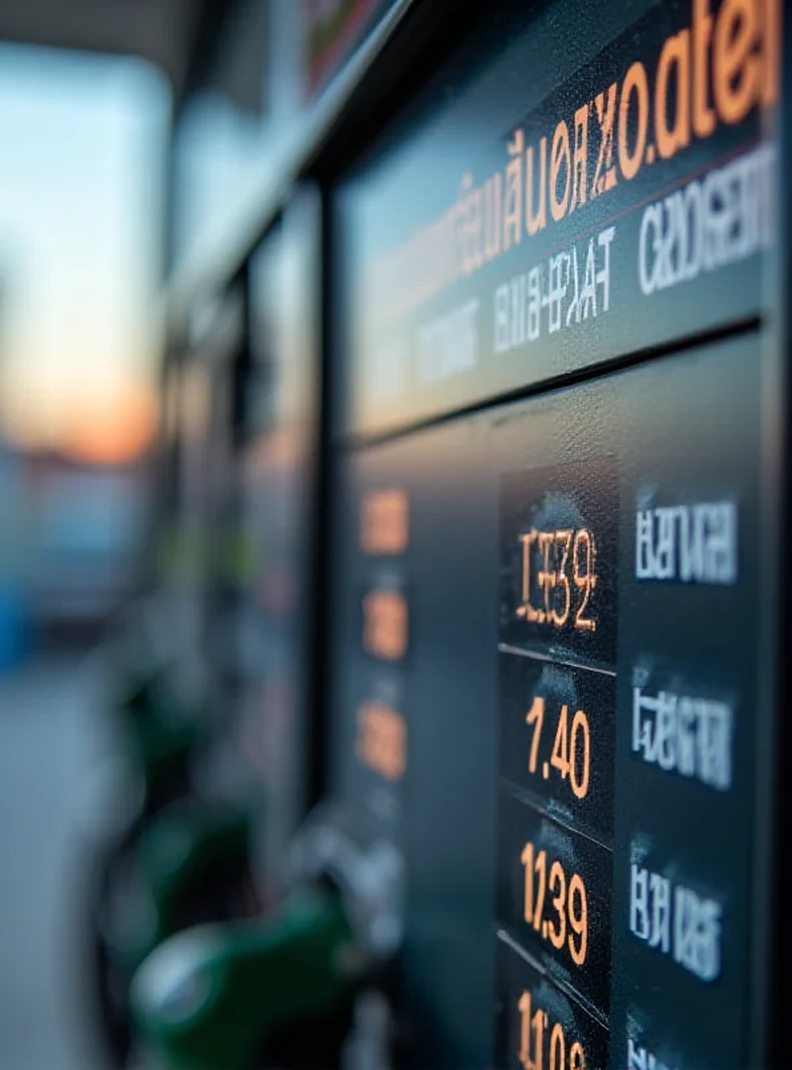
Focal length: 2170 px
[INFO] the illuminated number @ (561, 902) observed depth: 992 millimetres
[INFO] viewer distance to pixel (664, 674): 894 millimetres
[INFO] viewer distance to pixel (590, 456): 951 millimetres
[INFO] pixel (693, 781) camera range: 875 millimetres
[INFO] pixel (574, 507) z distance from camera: 968 millimetres
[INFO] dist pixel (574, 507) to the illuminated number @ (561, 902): 181 millimetres
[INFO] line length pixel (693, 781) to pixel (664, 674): 47 millimetres
